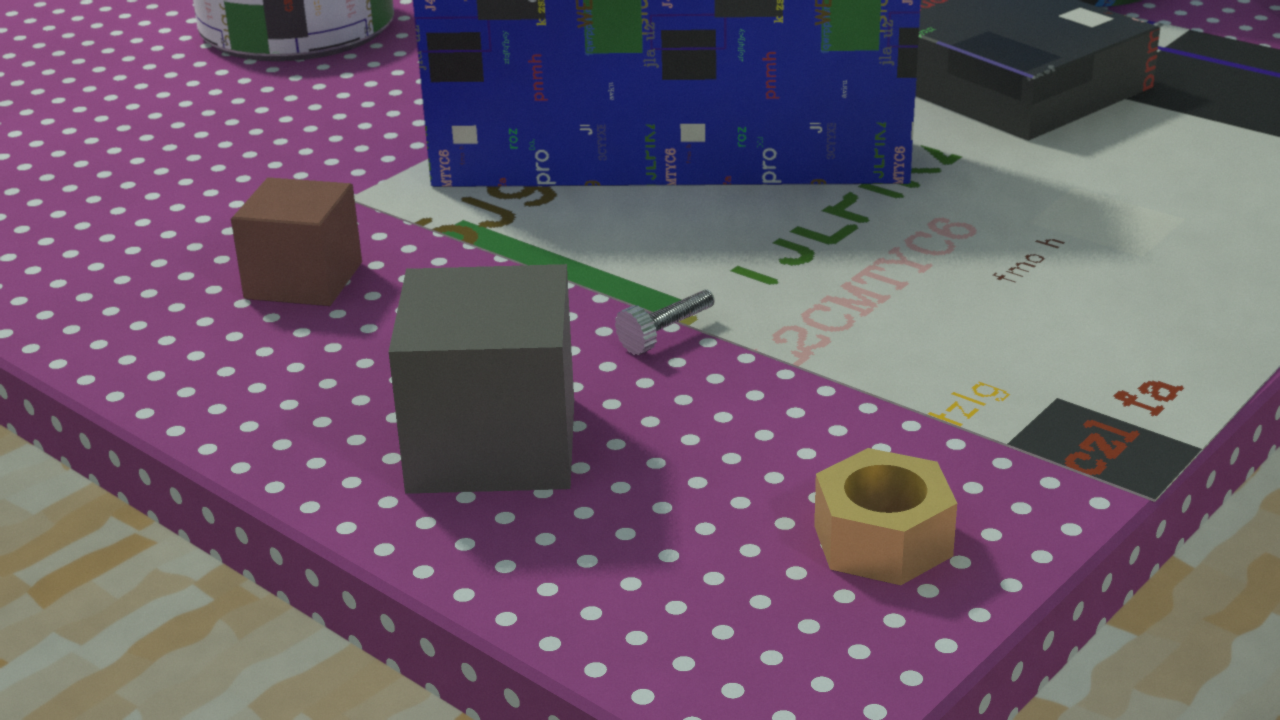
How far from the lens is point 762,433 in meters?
0.513

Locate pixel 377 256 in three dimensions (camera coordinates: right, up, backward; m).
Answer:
(-0.089, 0.035, -0.610)

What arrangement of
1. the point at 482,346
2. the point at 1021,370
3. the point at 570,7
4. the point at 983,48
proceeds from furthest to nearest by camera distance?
1. the point at 983,48
2. the point at 570,7
3. the point at 1021,370
4. the point at 482,346

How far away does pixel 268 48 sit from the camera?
0.755 meters

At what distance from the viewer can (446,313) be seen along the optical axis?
48.5 cm

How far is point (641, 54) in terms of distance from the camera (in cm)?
62.2

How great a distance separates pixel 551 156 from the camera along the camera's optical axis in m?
0.644

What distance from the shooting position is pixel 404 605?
455 mm

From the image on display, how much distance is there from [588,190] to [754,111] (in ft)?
0.216

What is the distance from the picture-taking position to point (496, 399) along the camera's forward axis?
477mm

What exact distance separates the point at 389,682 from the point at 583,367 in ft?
3.909

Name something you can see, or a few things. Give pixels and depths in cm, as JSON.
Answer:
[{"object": "bolt", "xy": [646, 326], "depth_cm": 54.2}, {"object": "block", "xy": [297, 241], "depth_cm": 57.1}]

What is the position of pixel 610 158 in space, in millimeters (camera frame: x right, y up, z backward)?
(-10, 72, -643)

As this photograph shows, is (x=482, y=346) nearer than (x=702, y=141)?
Yes

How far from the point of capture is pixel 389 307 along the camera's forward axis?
1.904 ft

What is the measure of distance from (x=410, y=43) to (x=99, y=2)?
0.530 ft

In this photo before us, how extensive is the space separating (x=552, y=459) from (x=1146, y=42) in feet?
1.104

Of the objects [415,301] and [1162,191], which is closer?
[415,301]
